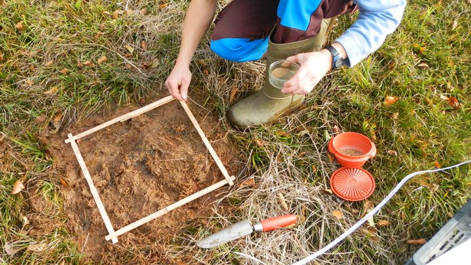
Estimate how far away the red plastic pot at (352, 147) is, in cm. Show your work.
Endpoints: (328, 150), (376, 150)
Physical span ≈ 29.1 cm
Apparent span = 376 - 328 = 48 px
Focal length ≈ 370 px
Distance = focal length · physical span / apparent span = 370 · 29.1 / 48 = 224.3 cm
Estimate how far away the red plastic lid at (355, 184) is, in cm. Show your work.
Endpoints: (329, 184), (375, 184)
Physical span ≈ 26.1 cm
Apparent span = 375 - 329 = 46 px
Distance = focal length · physical span / apparent span = 370 · 26.1 / 46 = 209.9 cm
